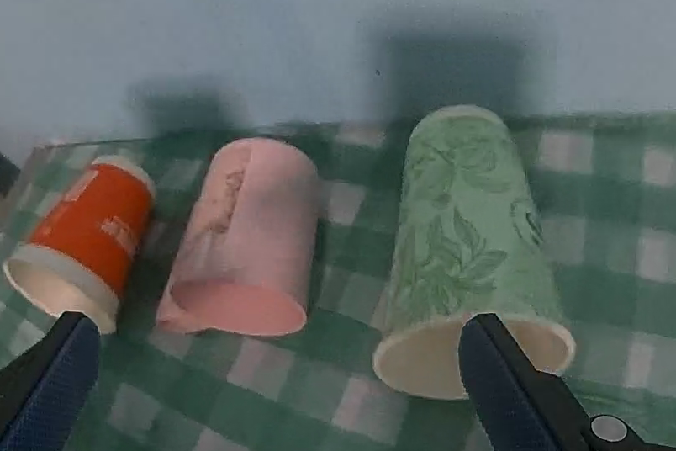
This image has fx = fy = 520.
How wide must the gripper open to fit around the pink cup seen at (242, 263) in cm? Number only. 6.7
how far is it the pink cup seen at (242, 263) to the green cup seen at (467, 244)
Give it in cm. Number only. 10.5
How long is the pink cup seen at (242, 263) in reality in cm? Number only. 11.0
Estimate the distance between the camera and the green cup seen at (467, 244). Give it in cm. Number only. 18.9
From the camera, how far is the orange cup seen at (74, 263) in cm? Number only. 29.9
